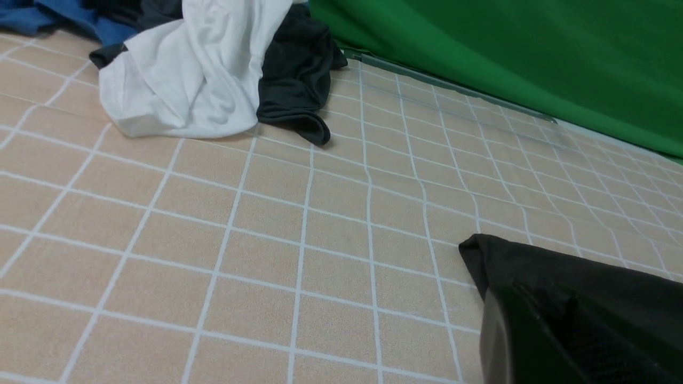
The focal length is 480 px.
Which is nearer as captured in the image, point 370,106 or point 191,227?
point 191,227

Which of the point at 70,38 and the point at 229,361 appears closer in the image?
the point at 229,361

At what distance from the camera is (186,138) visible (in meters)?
0.375

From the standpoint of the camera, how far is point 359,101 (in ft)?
1.779

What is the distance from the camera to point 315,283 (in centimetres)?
31.5

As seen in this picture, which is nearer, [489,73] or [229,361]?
[229,361]

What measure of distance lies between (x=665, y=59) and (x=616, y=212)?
239 millimetres

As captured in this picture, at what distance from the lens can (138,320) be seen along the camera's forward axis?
258mm

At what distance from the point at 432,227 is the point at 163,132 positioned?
22.8 centimetres

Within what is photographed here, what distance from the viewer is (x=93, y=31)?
42.1cm

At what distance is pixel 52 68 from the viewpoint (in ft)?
1.281

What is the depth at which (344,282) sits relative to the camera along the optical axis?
1.066 ft

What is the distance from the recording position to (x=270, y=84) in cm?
44.5

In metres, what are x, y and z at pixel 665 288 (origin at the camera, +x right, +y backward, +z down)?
(0.274, -0.410, 0.077)

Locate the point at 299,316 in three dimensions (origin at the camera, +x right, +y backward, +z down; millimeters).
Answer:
(-27, -293, 72)

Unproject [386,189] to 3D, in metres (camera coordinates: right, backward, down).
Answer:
(0.038, -0.429, -0.008)

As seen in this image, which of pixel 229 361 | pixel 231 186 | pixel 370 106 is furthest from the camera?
pixel 370 106

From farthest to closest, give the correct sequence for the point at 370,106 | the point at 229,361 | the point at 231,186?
the point at 370,106
the point at 231,186
the point at 229,361

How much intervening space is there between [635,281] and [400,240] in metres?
0.205

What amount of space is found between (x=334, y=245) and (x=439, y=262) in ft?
0.282

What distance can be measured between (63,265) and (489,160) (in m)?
0.434

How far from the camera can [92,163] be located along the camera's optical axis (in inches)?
12.87

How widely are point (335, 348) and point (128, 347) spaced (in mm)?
111
